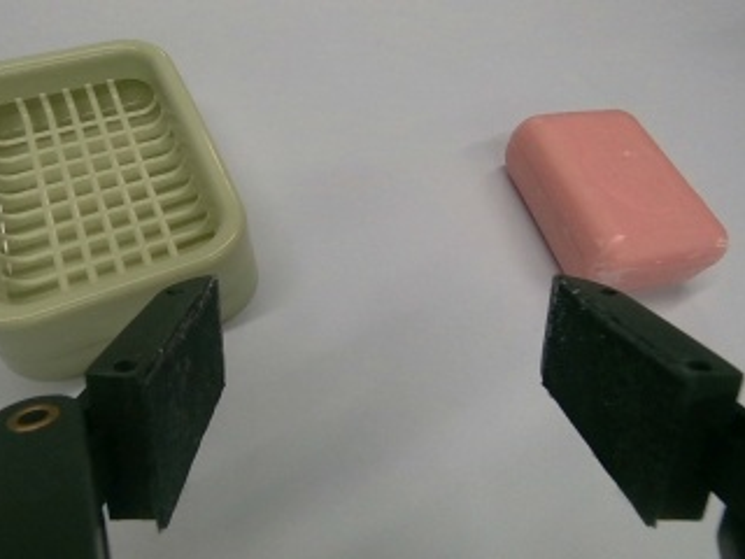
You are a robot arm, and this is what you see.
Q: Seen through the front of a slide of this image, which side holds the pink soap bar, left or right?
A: Right
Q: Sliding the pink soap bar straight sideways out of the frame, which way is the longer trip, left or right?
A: Left
